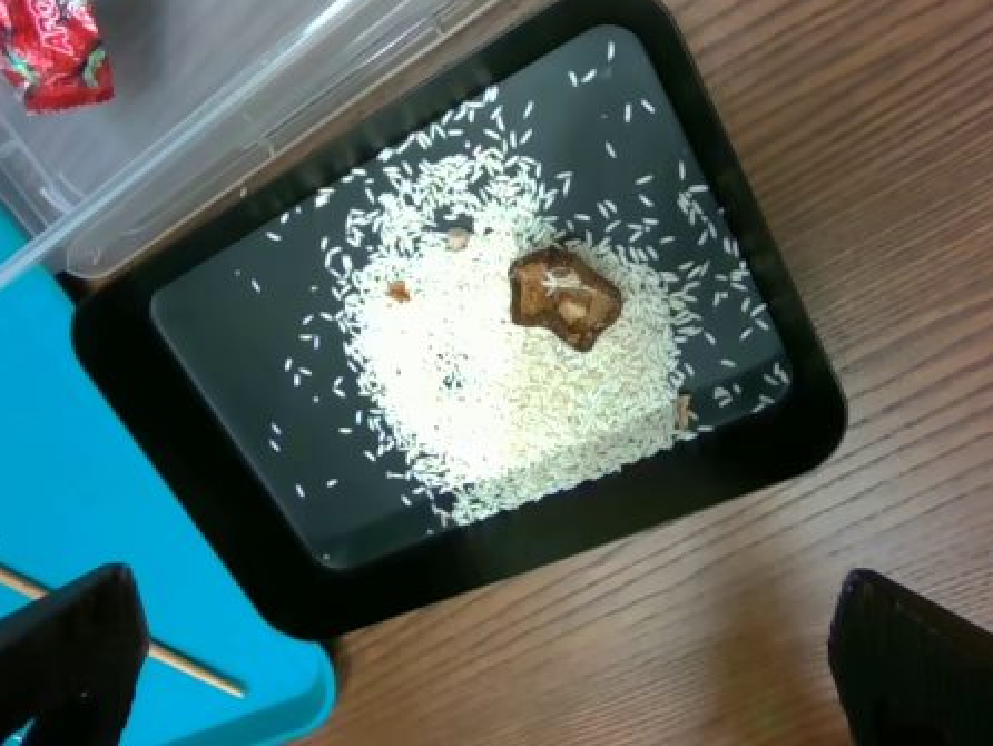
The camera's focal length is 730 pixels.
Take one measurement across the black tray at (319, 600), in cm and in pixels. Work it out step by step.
Real size ≈ 19.8 cm
Edges: (351, 131), (545, 562)
Size in the image = √((545 − 351)² + (562 − 131)²) = 473 px
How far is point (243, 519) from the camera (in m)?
0.348
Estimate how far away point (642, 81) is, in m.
0.264
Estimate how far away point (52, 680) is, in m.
0.076
